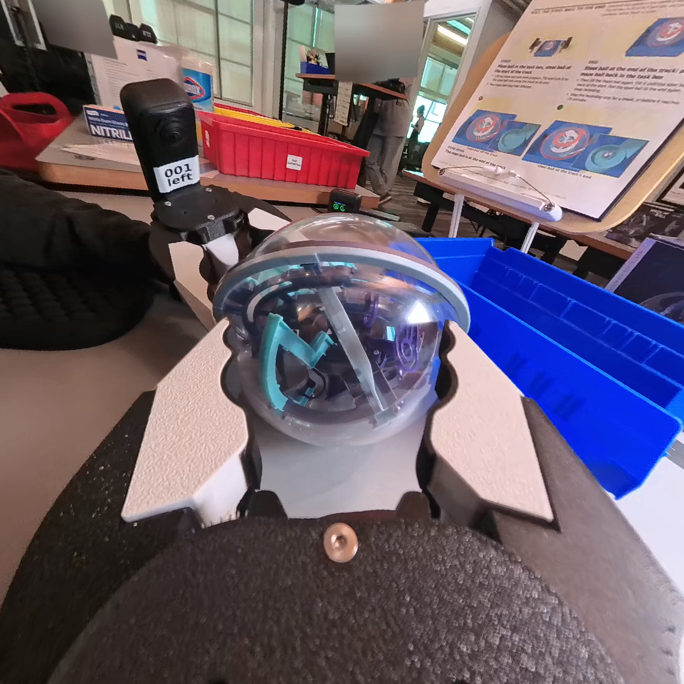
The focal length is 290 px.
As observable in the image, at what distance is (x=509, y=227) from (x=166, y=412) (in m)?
1.935

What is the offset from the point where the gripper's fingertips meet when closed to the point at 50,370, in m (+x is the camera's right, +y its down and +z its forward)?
(-0.233, 0.037, 0.076)

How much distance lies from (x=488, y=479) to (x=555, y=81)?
58.7cm

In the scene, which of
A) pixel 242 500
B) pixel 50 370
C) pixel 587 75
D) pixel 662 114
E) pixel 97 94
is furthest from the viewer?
pixel 97 94

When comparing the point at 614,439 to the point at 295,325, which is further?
the point at 614,439

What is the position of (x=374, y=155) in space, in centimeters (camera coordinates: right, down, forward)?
(41.9, -236.9, 364.5)

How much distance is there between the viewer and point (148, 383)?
23.7 cm

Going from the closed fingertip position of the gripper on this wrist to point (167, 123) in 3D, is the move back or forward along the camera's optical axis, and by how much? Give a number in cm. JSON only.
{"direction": "forward", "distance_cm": 5.4}

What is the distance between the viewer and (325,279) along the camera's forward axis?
0.120m

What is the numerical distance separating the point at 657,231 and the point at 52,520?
6.207 ft

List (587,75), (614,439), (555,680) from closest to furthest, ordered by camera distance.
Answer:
1. (555,680)
2. (614,439)
3. (587,75)

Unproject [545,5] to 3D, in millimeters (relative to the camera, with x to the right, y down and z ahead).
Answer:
(302, -499, 426)

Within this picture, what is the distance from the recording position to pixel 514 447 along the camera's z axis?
7.0 cm

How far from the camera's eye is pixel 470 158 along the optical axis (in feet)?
1.558

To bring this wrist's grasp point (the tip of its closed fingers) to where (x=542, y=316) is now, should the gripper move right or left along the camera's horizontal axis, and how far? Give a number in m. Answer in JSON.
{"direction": "right", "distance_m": 0.274}

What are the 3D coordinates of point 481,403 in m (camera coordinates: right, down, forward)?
(0.040, 0.018, 0.083)

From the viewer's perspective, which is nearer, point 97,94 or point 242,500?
point 242,500

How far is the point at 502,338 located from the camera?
0.246 m

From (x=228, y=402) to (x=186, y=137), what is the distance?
244 mm

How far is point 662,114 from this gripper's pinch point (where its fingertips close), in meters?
0.477

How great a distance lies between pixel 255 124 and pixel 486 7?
5068 millimetres

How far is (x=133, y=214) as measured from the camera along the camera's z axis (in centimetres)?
50.2

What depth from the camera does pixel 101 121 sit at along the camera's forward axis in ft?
2.437

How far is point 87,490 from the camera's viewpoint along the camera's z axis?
6.1cm

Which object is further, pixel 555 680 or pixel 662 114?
pixel 662 114

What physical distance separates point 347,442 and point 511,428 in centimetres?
9.5

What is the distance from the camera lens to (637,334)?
1.047 ft
